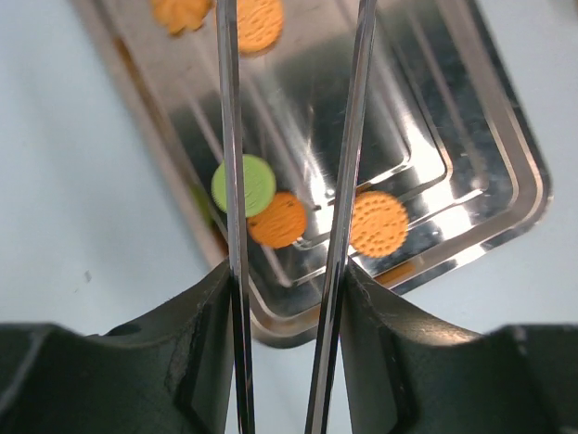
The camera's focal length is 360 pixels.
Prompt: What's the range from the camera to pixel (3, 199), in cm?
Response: 26.8 cm

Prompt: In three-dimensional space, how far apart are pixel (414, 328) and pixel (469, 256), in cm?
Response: 22.9 cm

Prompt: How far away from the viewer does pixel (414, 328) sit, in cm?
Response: 7.4 cm

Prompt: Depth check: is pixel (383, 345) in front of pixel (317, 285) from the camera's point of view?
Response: yes

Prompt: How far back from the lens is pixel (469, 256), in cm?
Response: 27.4 cm

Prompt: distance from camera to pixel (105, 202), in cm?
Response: 27.0 cm

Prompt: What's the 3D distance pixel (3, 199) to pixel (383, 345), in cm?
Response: 30.5 cm

